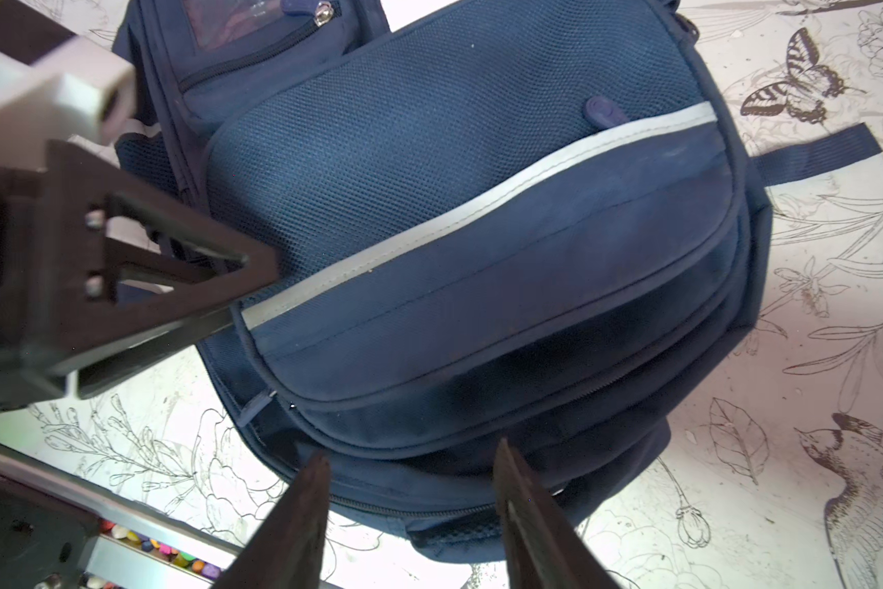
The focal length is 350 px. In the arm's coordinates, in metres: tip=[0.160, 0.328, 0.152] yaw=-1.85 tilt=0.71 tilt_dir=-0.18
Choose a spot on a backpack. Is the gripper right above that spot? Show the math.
Backpack: at (494, 175)
Spot straight below the gripper: (426, 432)
Offset right in the image ≈ 0.034 m
Offset up in the image ≈ 0.107 m
Image right, in the arm's axes = (cos(yaw), sin(yaw)) = (cos(-1.85), sin(-1.85)) = (-0.276, -0.961)
Image up, in the arm's axes = (-sin(yaw), cos(yaw)) = (0.961, -0.276)
Move = offset right × image right + offset up × image up = 0.034 × (-0.276, -0.961) + 0.107 × (0.961, -0.276) = (0.093, -0.062) m
New position = tip + move = (0.160, 0.328) + (0.093, -0.062) = (0.253, 0.266) m
Distance to move = √(0.093² + (-0.062)²) = 0.112 m
Lined up (within 0.02 m)? 0.112 ≥ 0.02, so no
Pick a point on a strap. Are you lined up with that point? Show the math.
Strap: at (795, 162)
Spot straight below the gripper: (426, 432)
Offset right in the image ≈ 0.256 m
Offset up in the image ≈ 0.157 m
Image right, in the arm's axes = (cos(yaw), sin(yaw)) = (cos(-1.85), sin(-1.85)) = (-0.276, -0.961)
Image up, in the arm's axes = (-sin(yaw), cos(yaw)) = (0.961, -0.276)
Move = offset right × image right + offset up × image up = 0.256 × (-0.276, -0.961) + 0.157 × (0.961, -0.276) = (0.080, -0.289) m
New position = tip + move = (0.160, 0.328) + (0.080, -0.289) = (0.240, 0.039) m
Distance to move = √(0.080² + (-0.289)²) = 0.300 m
Lined up (within 0.02 m)? 0.300 ≥ 0.02, so no
